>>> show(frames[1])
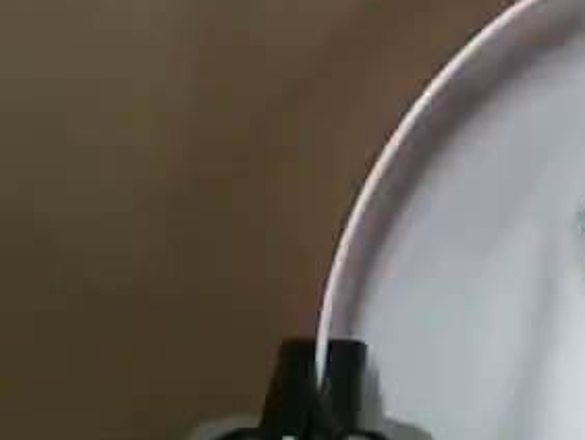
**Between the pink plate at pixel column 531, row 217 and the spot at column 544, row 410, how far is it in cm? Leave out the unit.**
4.3

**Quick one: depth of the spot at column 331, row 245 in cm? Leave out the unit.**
16.7

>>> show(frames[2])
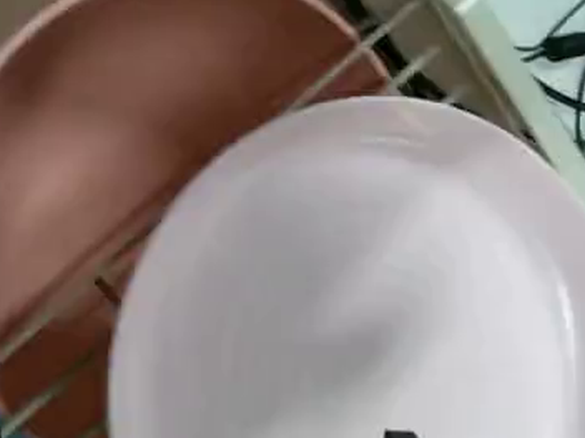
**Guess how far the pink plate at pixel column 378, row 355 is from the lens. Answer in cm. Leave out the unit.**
22.1

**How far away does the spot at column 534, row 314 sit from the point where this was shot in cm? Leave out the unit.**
23.7

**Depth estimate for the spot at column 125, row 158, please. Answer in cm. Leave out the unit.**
32.3

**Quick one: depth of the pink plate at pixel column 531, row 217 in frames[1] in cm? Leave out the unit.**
17.2

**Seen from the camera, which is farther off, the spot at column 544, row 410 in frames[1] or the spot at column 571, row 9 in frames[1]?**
spot at column 544, row 410 in frames[1]

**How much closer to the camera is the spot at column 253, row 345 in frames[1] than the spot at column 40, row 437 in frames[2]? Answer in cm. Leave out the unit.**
5.1

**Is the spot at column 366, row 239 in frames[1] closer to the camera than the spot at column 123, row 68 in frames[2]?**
Yes.

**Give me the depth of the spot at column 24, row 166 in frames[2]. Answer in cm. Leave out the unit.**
27.9

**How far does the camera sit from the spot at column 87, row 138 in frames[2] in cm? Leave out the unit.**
30.6

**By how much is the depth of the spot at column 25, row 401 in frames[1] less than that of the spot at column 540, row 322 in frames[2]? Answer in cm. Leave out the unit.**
7.7

